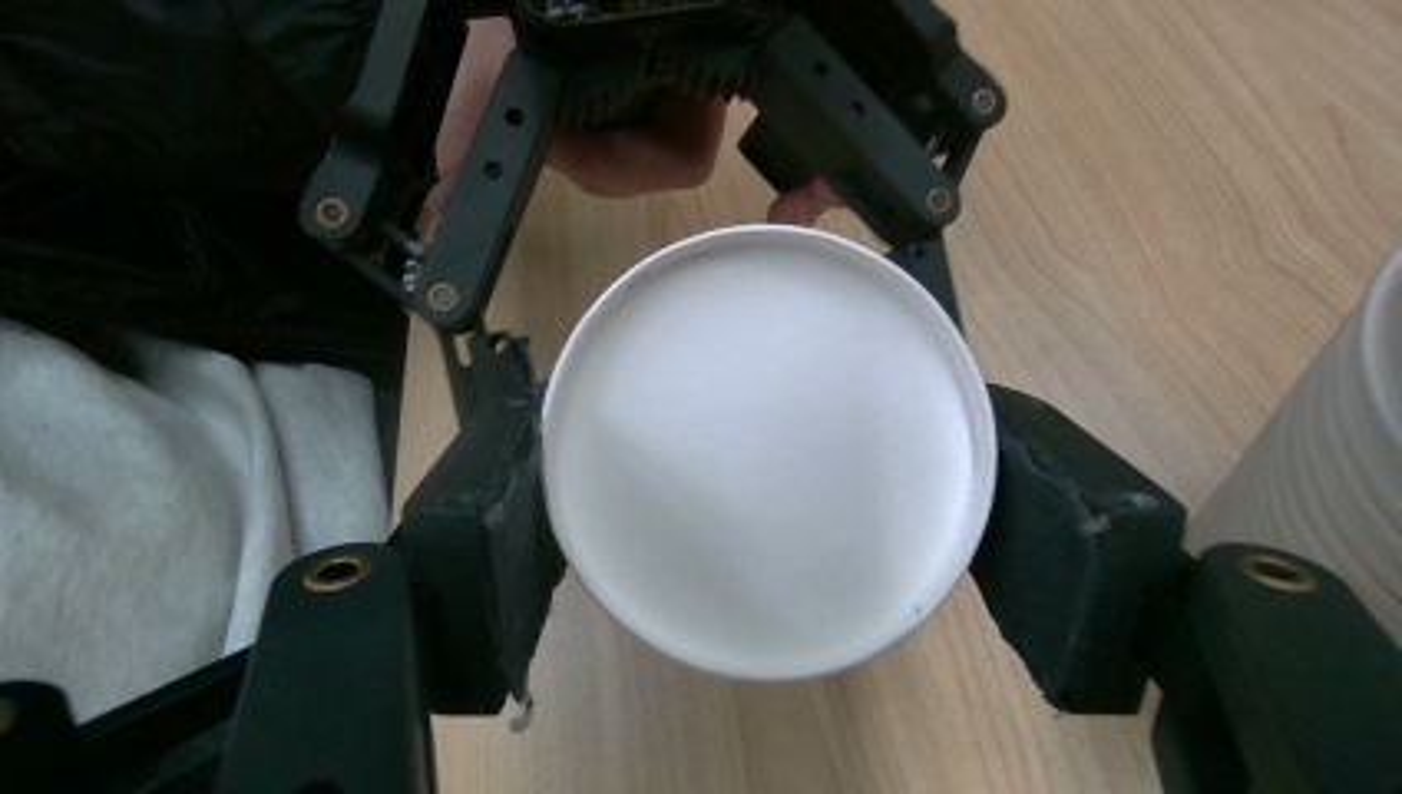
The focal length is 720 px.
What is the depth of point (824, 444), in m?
0.08
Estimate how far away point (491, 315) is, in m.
0.31
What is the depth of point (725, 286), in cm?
8.4
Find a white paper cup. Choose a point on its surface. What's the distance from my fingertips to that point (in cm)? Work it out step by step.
Where the fingertips would meet: at (756, 438), depth ~ 11.2 cm
White paper cup: at (772, 448), depth ~ 8.3 cm
Forward = object depth - fingertip depth = 8.3 - 11.2 = -2.9 cm
Right of the fingertips ~ 0.0 cm
Down from the fingertips ~ -0.1 cm
Total distance = sqrt(forward**2 + right**2 + down**2) = sqrt((-2.9)**2 + 0.0**2 + (-0.1)**2) = 2.9 cm
